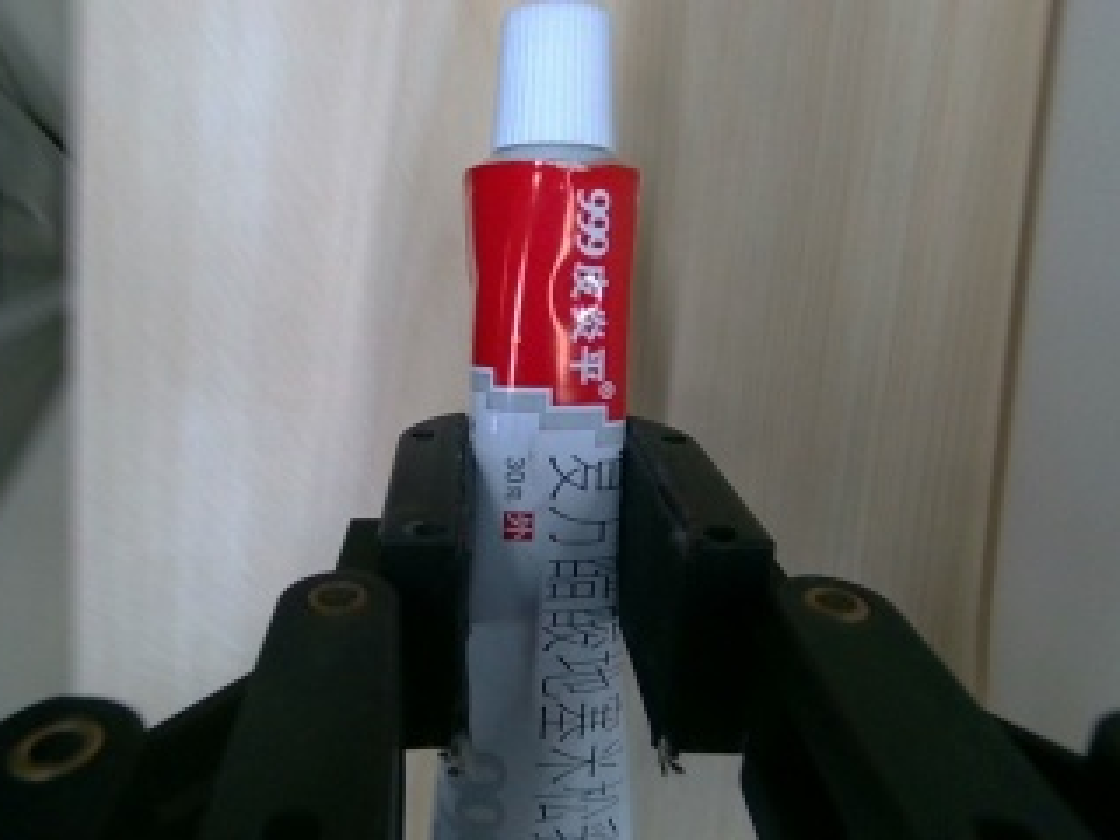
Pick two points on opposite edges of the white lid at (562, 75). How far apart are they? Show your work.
Real span ≈ 1.3 cm
Edge pixels: (502, 75), (610, 75)
Span in pixels = 610 − 502 = 108 px
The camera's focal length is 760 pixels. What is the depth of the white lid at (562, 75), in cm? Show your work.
Depth = focal length × real span ÷ span in pixels = 760 × 1.3 ÷ 108 = 9.1 cm
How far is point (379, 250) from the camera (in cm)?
13.7
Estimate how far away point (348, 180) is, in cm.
13.5
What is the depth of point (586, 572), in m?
0.093
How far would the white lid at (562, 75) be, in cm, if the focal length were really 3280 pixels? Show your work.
Depth = focal length × real span ÷ span in pixels = 3280 × 1.3 ÷ 108 = 39.5 cm
